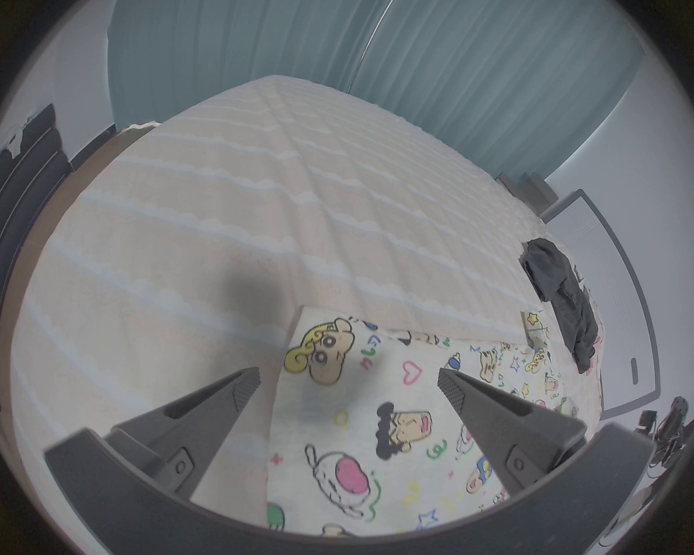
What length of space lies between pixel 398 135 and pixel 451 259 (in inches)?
18.71

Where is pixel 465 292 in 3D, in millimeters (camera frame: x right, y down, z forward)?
(163, 20, 234)

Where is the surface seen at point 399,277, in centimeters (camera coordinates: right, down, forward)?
(5.6, 0.0, 20.0)

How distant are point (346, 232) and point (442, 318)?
143 mm

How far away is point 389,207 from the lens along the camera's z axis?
0.26 m

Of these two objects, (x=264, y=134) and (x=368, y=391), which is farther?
(x=264, y=134)

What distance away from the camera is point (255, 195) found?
0.18 metres

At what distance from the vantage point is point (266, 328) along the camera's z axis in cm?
13.0

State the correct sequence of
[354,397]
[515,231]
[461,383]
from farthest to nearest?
[515,231] > [354,397] > [461,383]

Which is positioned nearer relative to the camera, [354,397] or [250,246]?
[354,397]

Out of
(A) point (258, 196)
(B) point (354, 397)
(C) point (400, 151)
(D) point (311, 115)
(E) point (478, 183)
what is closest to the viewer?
(B) point (354, 397)

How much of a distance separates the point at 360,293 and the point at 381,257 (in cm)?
5.4

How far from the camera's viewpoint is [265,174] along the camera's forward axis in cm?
20.4

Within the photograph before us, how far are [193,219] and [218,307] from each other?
0.10 m

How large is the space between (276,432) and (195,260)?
0.14 meters

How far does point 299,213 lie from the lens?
19.0 cm

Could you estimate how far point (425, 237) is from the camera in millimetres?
256

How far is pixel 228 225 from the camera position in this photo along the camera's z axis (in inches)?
6.20

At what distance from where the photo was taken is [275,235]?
6.64 inches

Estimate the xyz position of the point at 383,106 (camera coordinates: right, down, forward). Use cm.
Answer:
(19.9, -94.2, 81.7)

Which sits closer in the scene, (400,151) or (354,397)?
(354,397)

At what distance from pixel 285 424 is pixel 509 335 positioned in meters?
0.32

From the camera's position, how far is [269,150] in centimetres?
22.9
